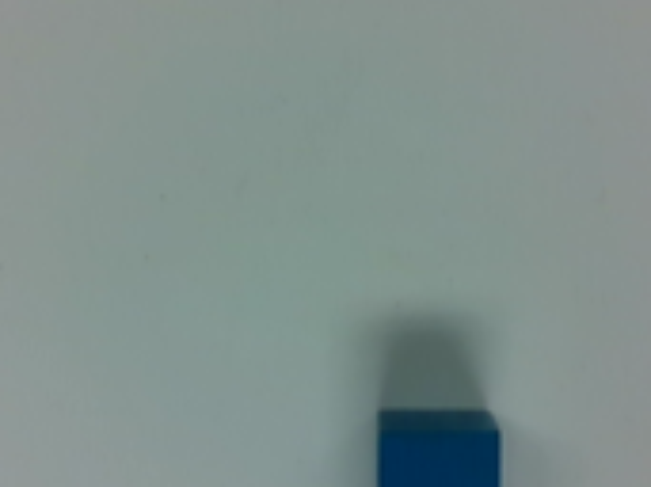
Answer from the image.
[request] At what distance from the camera does the spot at <5, 233> appear (cm)?
[reply] 29.9 cm
[request] At what distance from the camera does the spot at <630, 420> appear (cm)?
[reply] 30.4 cm
[request] At what distance from the camera does the spot at <588, 51> appear (cm)?
[reply] 30.0 cm
[request] At what distance from the camera does the spot at <374, 203> appear (cm)?
[reply] 30.1 cm
[request] At what distance from the camera does the spot at <325, 157> appear (cm)?
[reply] 30.0 cm
[request] At what distance from the camera does the spot at <135, 374> appear (cm)?
[reply] 30.1 cm
[request] Between the spot at <135, 374> and the spot at <588, 51>, what's the distance (cm)?
[reply] 14.2 cm
[request] Distance from the spot at <325, 157> to the spot at <5, 233> (cm)?
[reply] 8.5 cm
